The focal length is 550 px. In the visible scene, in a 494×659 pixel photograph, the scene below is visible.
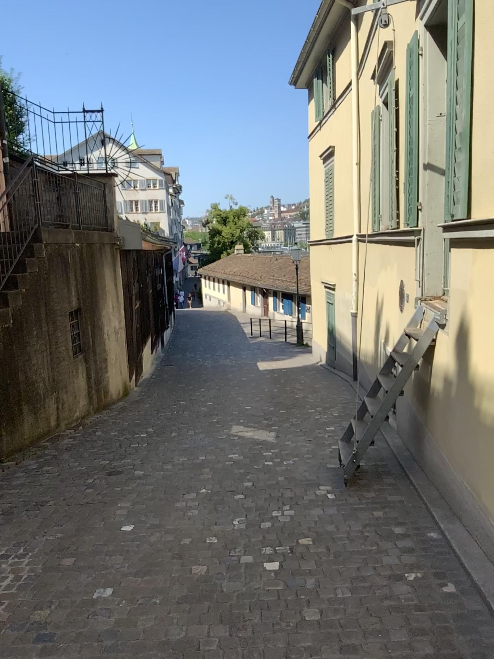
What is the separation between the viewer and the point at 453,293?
3.74 meters

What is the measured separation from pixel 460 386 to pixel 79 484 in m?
3.39

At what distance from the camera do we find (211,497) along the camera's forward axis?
4375mm

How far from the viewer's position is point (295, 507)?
4051 millimetres

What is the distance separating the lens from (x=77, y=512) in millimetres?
4246

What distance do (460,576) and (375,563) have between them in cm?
45

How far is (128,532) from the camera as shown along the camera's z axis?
376 cm

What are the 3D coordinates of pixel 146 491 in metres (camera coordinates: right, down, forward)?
(-0.85, 1.37, 4.60)

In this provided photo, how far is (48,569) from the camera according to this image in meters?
3.29

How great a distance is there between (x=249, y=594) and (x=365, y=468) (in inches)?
87.1

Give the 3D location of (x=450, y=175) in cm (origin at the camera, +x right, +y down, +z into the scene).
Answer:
(130, -98, 353)

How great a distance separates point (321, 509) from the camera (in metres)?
3.97

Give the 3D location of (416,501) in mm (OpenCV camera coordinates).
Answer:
(1224, 1264, 3980)

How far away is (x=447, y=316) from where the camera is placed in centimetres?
378

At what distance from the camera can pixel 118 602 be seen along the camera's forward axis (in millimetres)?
2832

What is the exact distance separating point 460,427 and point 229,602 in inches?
71.0
